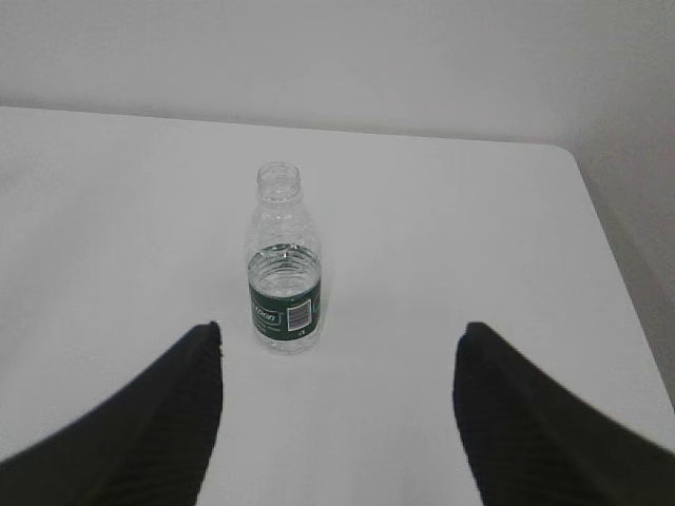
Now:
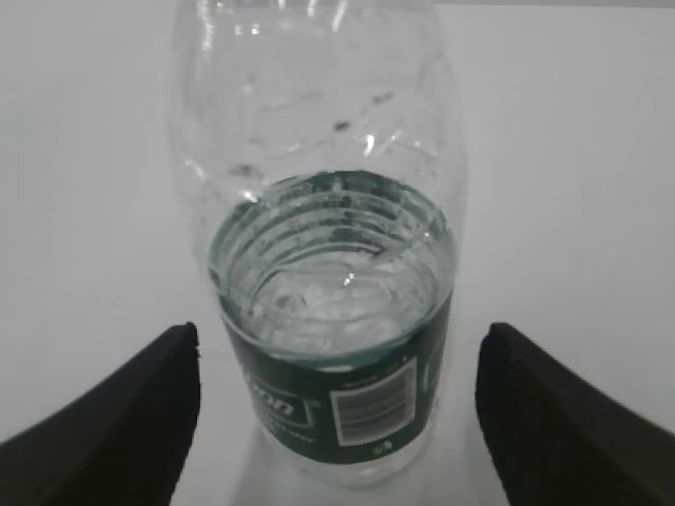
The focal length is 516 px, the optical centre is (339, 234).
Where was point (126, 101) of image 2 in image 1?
[146, 190]
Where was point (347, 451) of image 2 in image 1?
[290, 334]
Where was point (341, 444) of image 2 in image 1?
[288, 330]
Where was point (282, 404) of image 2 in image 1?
[270, 316]
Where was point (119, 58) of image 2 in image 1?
[132, 159]
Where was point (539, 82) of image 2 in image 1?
[372, 182]
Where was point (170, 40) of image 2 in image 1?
[162, 147]
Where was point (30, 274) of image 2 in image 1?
[128, 287]
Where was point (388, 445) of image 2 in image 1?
[303, 332]
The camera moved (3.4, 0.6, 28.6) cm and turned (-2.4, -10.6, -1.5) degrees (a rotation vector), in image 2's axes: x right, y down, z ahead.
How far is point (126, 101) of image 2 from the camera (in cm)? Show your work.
Match in image 1: (146, 190)
Lens distortion: small
Corrected for the turn = (146, 190) rotated by (2.4, 10.6, 1.5) degrees = (250, 167)
Parallax in x = 250 - 126 = 124 px
Pixels from centre = 250 - 339 = -89 px
Depth = (focal length * move right - pixels from centre * move ahead) / parallax = (516 * 3.4 - (-89) * 28.6) / 124 = (1754.4 - (-2545.4)) / 124 = 4299.8 / 124 = 34.7 cm
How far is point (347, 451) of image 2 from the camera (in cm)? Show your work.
Match in image 1: (290, 334)
Lens distortion: small
Corrected for the turn = (290, 334) rotated by (2.4, 10.6, 1.5) degrees = (383, 312)
Parallax in y = 312 - 451 = -139 px
Pixels from centre = 312 - 234 = 78 px
Depth = (focal length * move down - pixels from centre * move ahead) / parallax = (516 * 0.6 - 78 * 28.6) / (-139) = (309.6 - 2230.8) / (-139) = -1921.2 / (-139) = 13.8 cm
